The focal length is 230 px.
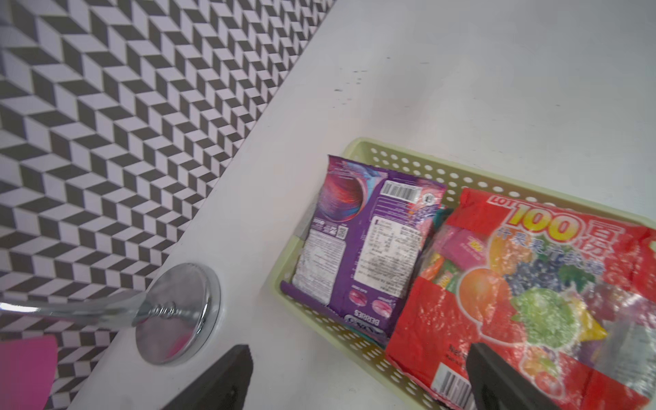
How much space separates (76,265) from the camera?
1.188 ft

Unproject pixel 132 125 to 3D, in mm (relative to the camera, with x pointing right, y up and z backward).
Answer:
(-343, 139, -370)

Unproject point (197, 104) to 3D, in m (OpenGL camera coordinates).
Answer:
(-0.282, 0.203, -0.438)

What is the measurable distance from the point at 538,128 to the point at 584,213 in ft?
0.606

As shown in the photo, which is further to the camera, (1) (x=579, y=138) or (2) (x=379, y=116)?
(2) (x=379, y=116)

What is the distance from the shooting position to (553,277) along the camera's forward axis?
0.179m

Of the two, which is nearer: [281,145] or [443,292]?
[443,292]

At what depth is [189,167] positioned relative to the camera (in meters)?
0.459

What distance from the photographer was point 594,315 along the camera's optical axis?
16.3 cm

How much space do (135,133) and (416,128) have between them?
46.3 cm

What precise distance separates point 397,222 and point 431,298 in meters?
0.075

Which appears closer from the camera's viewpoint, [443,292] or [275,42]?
[443,292]

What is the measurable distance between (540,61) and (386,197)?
359 mm

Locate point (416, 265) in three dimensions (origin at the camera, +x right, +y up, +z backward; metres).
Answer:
(0.070, -0.044, -0.225)

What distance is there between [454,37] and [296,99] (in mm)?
331

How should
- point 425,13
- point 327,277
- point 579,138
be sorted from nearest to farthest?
point 327,277 → point 579,138 → point 425,13

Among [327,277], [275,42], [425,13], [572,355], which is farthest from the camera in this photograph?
[275,42]

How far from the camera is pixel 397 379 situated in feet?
0.654

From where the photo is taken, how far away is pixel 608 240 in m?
0.176

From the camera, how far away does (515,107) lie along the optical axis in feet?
1.144

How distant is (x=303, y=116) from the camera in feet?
1.566

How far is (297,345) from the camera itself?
31.7cm

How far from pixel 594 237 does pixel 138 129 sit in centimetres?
59.1
